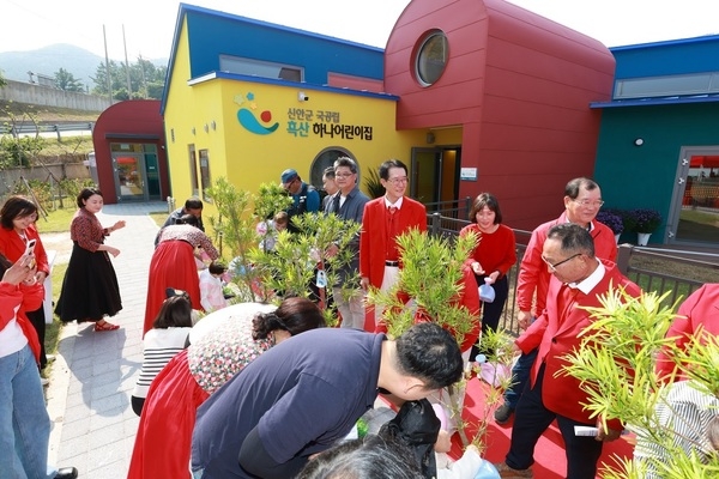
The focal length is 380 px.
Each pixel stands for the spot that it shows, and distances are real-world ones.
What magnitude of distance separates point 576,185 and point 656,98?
8222 mm

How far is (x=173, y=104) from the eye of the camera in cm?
1027

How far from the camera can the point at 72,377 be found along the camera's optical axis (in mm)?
3541

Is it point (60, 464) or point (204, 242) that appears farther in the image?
point (204, 242)

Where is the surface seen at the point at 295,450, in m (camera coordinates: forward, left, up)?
(1.15, 0.20, -0.64)

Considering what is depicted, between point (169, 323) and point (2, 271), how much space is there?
1030mm

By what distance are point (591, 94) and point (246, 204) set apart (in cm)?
919

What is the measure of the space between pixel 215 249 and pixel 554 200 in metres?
8.02

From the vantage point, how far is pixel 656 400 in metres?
0.67

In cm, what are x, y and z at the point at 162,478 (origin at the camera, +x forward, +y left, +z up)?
(179, 93, -113)

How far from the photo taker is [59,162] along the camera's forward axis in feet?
67.8

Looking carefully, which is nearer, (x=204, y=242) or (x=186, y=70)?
(x=204, y=242)

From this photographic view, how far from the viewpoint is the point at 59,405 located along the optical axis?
314 centimetres

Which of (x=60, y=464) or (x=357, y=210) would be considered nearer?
(x=60, y=464)

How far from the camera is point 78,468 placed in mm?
2477

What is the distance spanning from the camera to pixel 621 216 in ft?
29.5

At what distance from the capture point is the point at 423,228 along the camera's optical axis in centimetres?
339

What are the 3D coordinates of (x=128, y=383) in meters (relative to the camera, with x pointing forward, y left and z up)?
(3.44, 2.10, -1.31)

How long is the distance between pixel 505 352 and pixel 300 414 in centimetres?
134

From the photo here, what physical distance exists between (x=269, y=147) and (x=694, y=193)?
376 inches

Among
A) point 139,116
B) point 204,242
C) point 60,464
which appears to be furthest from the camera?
point 139,116

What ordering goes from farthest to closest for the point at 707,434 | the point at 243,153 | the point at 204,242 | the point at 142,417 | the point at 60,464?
1. the point at 243,153
2. the point at 204,242
3. the point at 60,464
4. the point at 142,417
5. the point at 707,434

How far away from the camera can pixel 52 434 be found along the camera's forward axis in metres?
2.81
